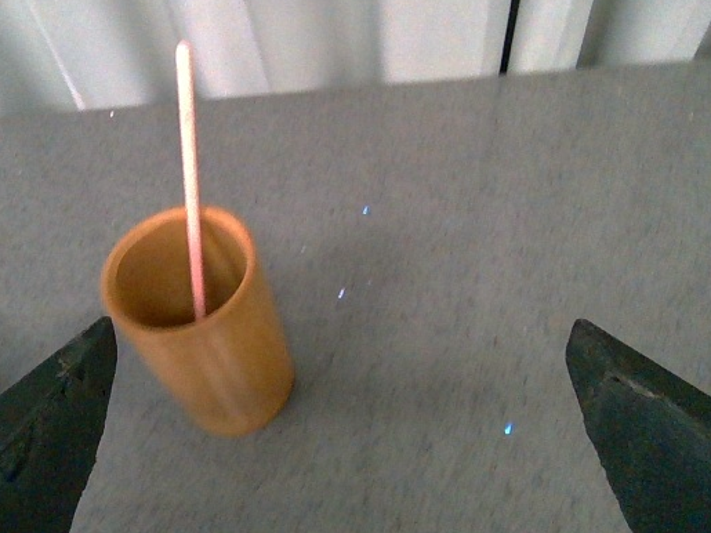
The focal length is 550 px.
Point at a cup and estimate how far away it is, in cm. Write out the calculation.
Pixel: (224, 365)
Edges: (140, 354), (268, 291)
Size in pixels = √((268 − 140)² + (354 − 291)²) = 143 px
Actual size ≈ 7.0 cm
Distance from the camera = focal length × actual size ÷ size in pixels = 550 × 7.0 ÷ 143 = 26.9 cm
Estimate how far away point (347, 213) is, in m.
0.459
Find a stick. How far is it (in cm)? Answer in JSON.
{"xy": [184, 54], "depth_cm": 26.8}
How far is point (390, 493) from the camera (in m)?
0.316
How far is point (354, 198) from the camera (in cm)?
47.0
